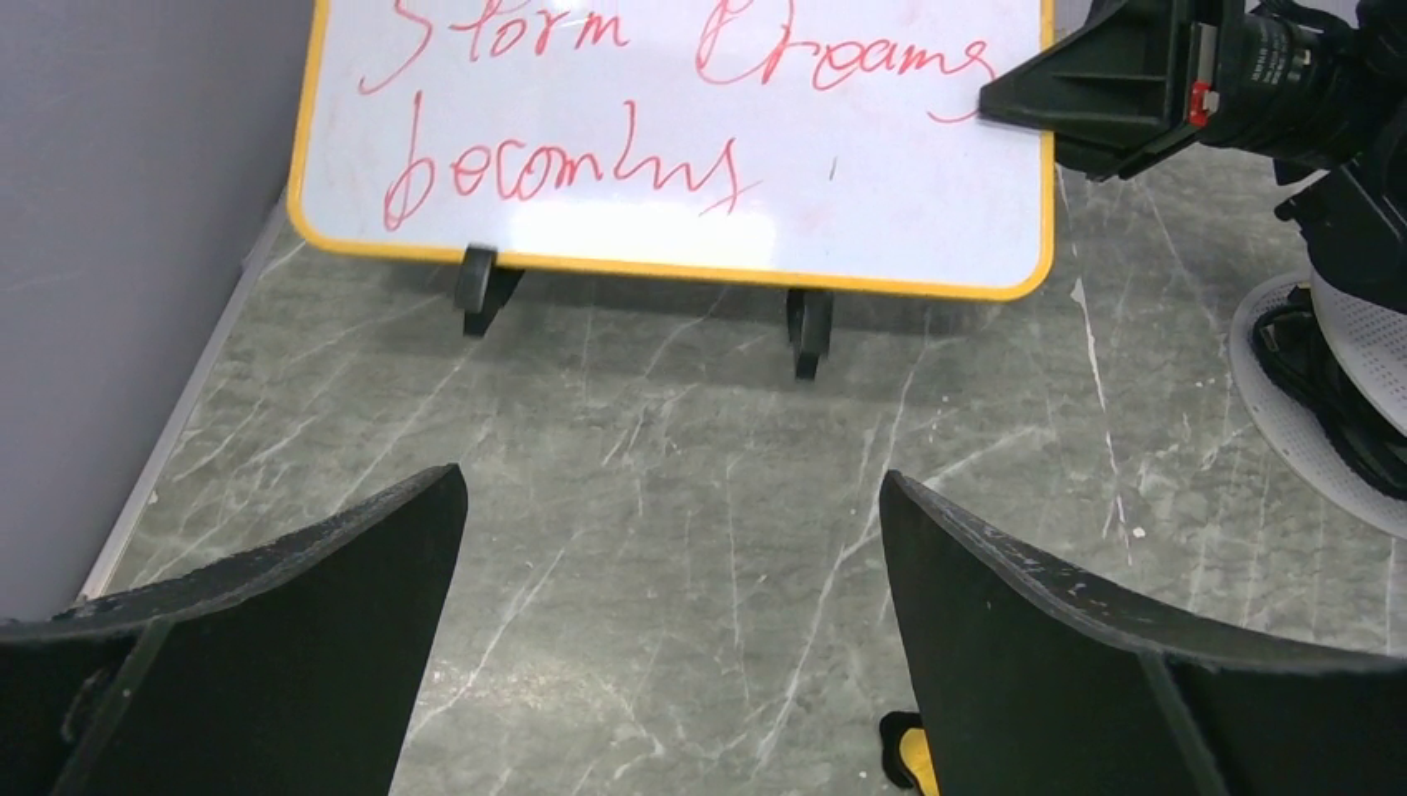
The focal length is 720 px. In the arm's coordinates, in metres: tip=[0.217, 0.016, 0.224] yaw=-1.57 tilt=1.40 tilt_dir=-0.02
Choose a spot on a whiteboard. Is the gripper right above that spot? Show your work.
Whiteboard: at (696, 140)
Spot straight below the gripper: (632, 663)
Gap right in the image ≈ 0.012 m
Gap up in the image ≈ 0.206 m
Image right, in the arm's axes = (cos(yaw), sin(yaw)) = (cos(-1.57), sin(-1.57)) = (0.001, -1.000)
Image up, in the arm's axes = (-sin(yaw), cos(yaw)) = (1.000, 0.001)
Move = gap right × image right + gap up × image up = 0.012 × (0.001, -1.000) + 0.206 × (1.000, 0.001) = (0.206, -0.012) m
Target = tip + move = (0.217, 0.016) + (0.206, -0.012) = (0.423, 0.004) m
Distance to move = √(0.206² + (-0.012)²) = 0.206 m
Lined up (within 0.02 m)? 0.206 ≥ 0.02, so no
